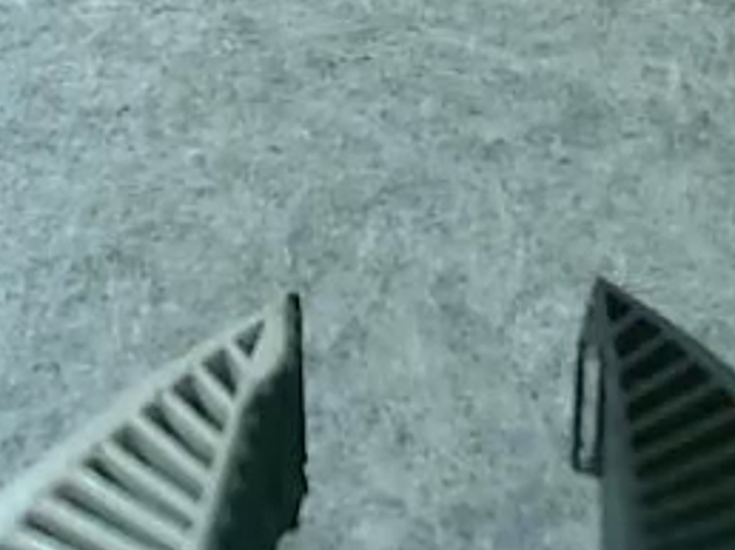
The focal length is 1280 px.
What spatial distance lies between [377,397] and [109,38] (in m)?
0.105

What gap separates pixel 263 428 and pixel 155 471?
0.011 metres

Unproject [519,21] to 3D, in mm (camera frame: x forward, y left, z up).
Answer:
(271, -33, 55)

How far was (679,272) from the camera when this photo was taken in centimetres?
23.6

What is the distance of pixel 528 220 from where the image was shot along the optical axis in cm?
24.4

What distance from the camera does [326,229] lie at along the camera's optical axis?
24.8cm

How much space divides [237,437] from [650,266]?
14.7cm

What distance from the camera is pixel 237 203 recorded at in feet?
0.831

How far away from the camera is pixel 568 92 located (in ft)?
0.852

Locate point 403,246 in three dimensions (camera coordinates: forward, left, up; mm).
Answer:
(244, -7, 5)

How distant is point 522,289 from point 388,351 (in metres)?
0.027

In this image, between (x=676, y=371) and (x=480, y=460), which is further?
(x=480, y=460)

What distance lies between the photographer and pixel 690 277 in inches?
9.26

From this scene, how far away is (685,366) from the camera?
0.122 meters

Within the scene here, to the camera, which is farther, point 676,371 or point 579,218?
point 579,218

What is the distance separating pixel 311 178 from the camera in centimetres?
25.5

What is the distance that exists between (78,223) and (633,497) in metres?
0.168

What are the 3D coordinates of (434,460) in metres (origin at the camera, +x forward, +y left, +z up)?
(0.223, -0.012, -0.031)

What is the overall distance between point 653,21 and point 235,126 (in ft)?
0.303

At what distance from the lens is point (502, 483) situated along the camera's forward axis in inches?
8.62
